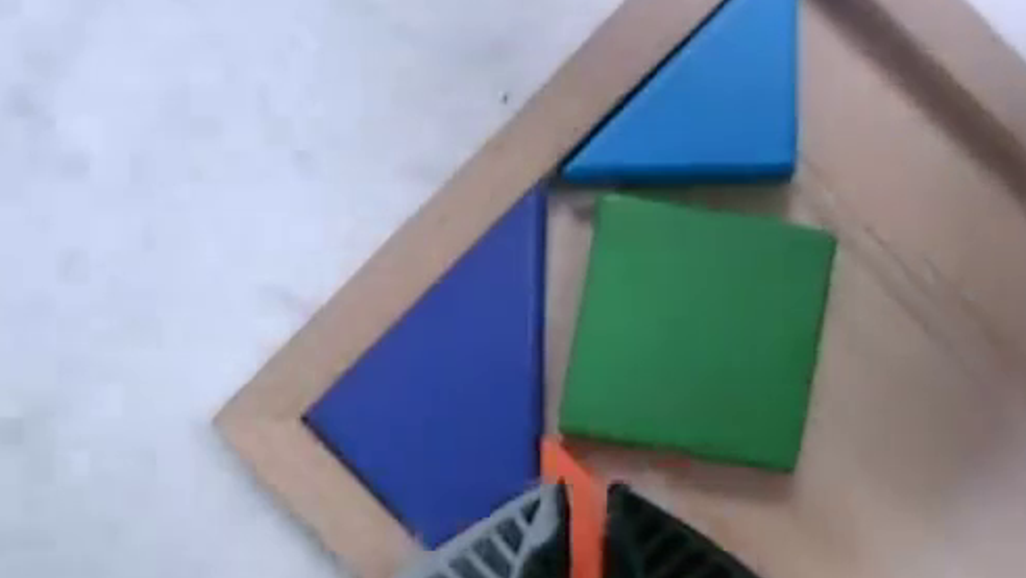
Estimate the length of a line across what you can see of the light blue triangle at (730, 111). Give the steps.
Actual size ≈ 2.6 cm
Opposite edges: (674, 54), (791, 172)
Size in the image = sqrt((791 - 674)^2 + (172 - 54)^2) = 166 px
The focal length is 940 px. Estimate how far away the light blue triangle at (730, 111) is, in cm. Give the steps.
Depth = focal length * actual size / size in the image = 940 * 2.6 / 166 = 14.7 cm
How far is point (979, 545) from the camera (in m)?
0.148
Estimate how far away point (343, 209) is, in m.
0.155
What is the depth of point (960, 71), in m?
0.146
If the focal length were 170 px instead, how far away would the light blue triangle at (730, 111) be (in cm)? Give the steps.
Depth = focal length * actual size / size in the image = 170 * 2.6 / 166 = 2.7 cm
